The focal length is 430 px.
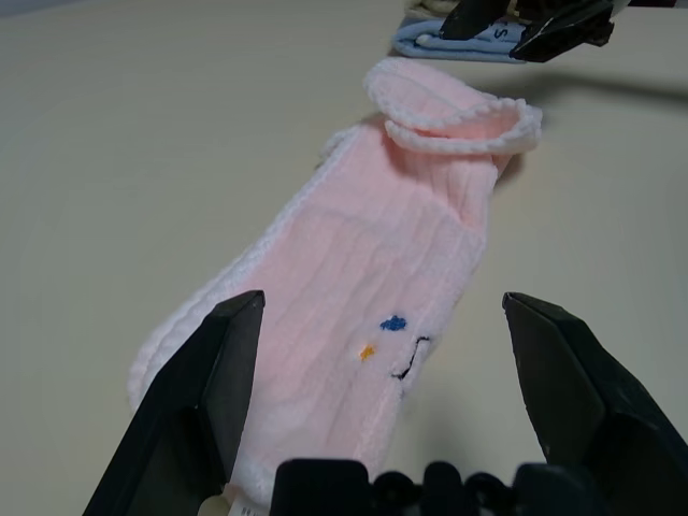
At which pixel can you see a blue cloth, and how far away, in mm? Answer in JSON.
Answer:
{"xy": [431, 43], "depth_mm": 492}

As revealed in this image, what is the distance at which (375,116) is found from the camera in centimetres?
31.7

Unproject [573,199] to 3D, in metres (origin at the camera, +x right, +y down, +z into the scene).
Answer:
(0.150, -0.041, 0.277)

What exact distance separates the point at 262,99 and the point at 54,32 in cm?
48.9

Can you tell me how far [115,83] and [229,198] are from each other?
0.316 meters

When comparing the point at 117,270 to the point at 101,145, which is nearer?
the point at 117,270

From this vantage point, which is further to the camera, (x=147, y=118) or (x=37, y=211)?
(x=147, y=118)

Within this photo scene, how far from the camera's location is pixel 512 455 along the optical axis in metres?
0.156

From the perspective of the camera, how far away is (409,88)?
301mm

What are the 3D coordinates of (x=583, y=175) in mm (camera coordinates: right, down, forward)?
(168, -61, 298)

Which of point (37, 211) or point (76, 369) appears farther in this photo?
point (37, 211)

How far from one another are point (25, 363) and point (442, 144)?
0.256 meters

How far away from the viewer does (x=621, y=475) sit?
2.84 inches

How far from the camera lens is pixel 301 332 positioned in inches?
7.44

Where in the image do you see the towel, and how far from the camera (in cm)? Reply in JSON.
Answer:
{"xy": [375, 278], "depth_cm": 20.8}

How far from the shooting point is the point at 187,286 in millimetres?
231

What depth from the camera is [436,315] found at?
0.628ft

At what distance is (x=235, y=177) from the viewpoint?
316 mm

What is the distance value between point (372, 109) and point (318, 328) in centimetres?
27.6
